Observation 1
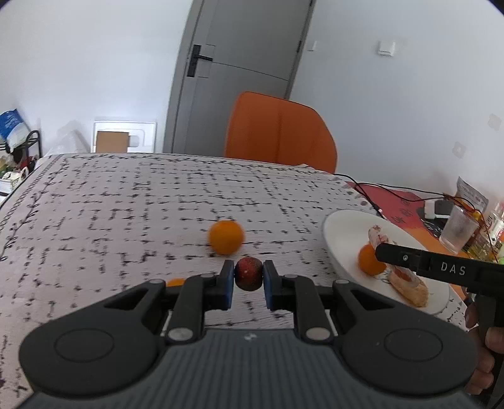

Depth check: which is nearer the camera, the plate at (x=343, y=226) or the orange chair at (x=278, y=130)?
The plate.
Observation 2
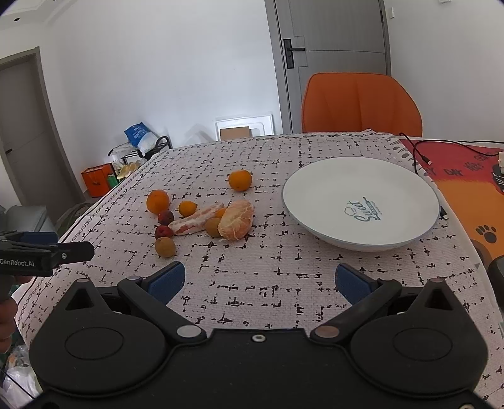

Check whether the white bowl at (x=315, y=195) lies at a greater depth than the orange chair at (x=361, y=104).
No.
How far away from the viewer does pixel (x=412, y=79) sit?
105.8 cm.
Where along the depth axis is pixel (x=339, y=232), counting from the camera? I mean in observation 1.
29.7 cm.
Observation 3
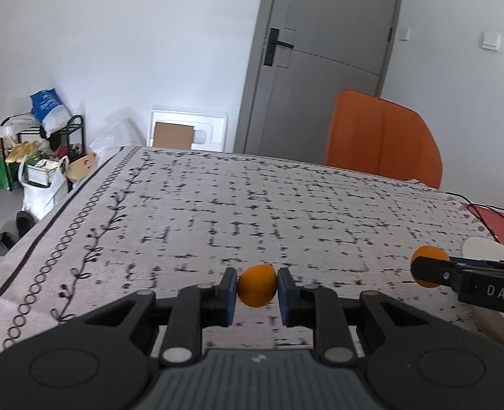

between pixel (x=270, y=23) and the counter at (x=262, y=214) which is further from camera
Pixel (x=270, y=23).
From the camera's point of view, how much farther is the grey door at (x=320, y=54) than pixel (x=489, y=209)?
89.6 cm.
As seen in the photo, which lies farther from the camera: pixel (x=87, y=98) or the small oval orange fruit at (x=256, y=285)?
Pixel (x=87, y=98).
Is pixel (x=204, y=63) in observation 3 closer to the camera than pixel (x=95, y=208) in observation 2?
No.
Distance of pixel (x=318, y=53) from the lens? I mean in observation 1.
130.6 cm.
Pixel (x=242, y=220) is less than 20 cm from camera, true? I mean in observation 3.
No.
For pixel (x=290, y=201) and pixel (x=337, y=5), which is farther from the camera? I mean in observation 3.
Pixel (x=337, y=5).
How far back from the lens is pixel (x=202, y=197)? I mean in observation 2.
38.9 cm.
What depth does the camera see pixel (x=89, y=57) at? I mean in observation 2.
146.6 cm.
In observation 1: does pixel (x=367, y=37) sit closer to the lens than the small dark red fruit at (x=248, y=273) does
No.
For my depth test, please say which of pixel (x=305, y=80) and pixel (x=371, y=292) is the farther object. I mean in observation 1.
Pixel (x=305, y=80).
